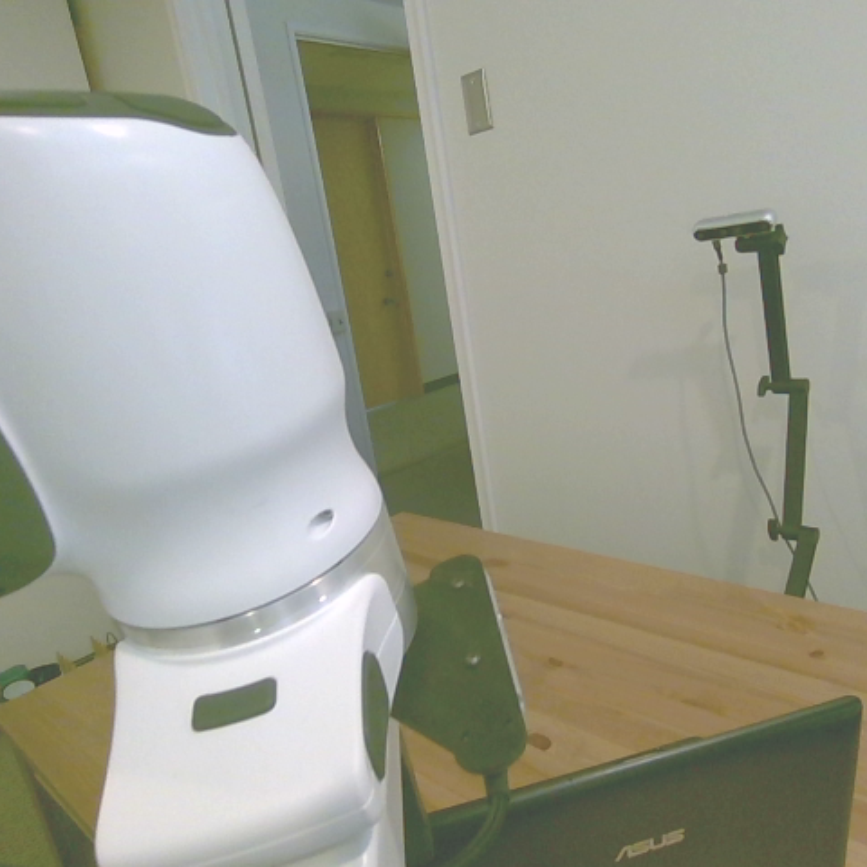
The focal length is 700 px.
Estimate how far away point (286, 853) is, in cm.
17.2
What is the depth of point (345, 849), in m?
0.172
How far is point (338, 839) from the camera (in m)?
0.173
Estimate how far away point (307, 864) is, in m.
0.170
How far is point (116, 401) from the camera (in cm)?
16.5
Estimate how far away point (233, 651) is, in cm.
19.1
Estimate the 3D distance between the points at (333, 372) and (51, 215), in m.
0.076
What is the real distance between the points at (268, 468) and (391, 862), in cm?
14.1
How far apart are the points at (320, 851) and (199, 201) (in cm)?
15.8
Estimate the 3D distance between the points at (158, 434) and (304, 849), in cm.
10.7
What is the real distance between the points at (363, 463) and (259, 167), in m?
0.092
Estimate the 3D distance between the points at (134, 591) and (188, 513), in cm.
3.0
